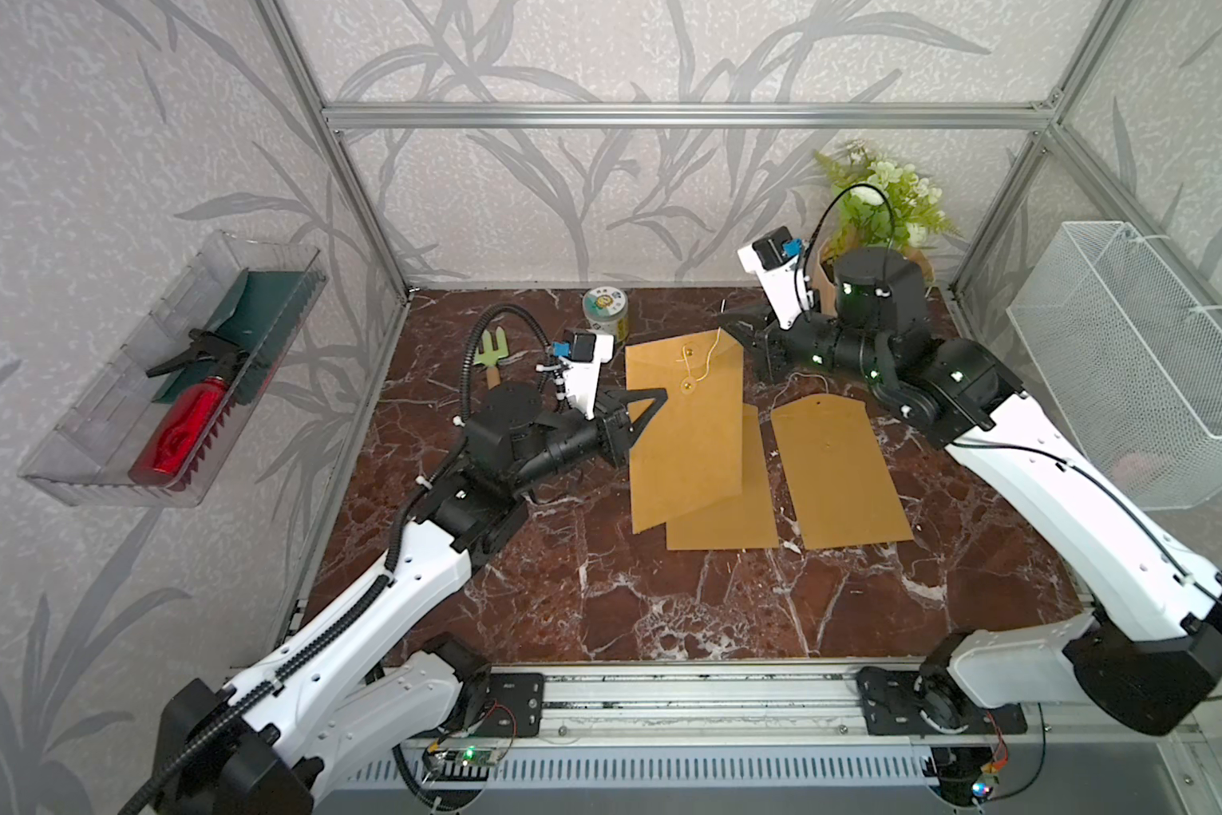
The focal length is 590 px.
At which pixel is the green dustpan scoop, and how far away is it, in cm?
(239, 350), 67.8 cm
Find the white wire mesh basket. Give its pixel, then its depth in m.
(1175, 419), 0.622 m
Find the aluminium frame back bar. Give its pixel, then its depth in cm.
(986, 116), 95.5 cm
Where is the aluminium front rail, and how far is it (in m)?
(622, 706), 0.764 m
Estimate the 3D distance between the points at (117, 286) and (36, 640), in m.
0.344
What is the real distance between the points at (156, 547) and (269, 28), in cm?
69.8
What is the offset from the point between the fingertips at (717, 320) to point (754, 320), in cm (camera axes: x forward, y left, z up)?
-7.0, -3.0, -0.2
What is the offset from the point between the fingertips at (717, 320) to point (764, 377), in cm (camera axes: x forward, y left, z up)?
-7.9, -3.8, -6.0
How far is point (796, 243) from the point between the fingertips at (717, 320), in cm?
15.4
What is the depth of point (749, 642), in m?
0.801
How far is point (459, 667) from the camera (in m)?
0.647
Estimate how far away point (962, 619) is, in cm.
82.2
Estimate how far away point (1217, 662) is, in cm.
37.3
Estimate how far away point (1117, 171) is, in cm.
86.1
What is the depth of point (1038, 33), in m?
0.883
